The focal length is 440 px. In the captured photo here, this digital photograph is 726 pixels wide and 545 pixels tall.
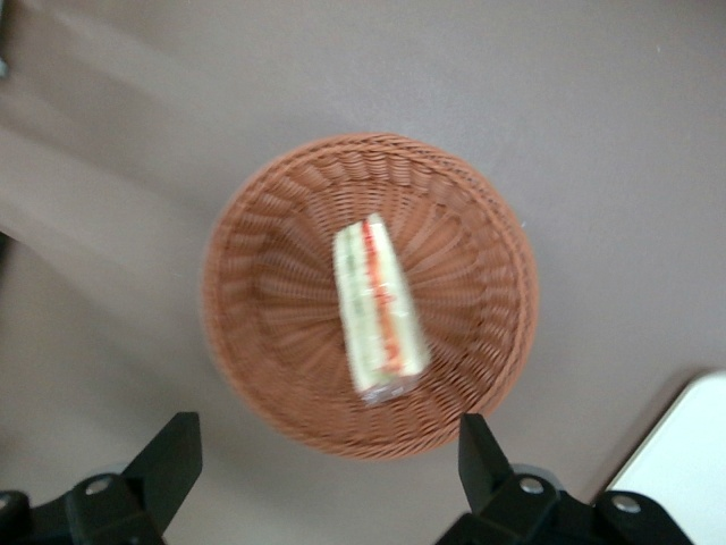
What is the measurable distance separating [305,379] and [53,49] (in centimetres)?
39.0

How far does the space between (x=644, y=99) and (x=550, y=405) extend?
297mm

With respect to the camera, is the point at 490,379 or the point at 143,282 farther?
the point at 143,282

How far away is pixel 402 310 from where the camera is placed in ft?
1.094

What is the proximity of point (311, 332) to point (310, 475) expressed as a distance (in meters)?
0.169

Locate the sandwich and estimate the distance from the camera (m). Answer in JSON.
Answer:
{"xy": [379, 307], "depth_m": 0.335}

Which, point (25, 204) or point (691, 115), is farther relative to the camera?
point (25, 204)

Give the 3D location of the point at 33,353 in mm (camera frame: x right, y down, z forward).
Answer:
(-360, 81, 473)

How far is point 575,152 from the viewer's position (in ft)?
1.291

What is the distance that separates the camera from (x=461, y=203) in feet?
1.228

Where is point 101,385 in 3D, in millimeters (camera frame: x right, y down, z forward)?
(-288, 116, 475)

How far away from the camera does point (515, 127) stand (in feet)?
1.288

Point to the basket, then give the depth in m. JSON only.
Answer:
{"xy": [267, 239], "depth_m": 0.413}

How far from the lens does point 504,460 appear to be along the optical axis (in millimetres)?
116

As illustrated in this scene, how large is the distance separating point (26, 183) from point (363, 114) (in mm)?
342

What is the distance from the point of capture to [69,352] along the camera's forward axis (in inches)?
18.50

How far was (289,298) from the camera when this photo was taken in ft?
1.404

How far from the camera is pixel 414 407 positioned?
0.429m

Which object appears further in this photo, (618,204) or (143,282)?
(143,282)
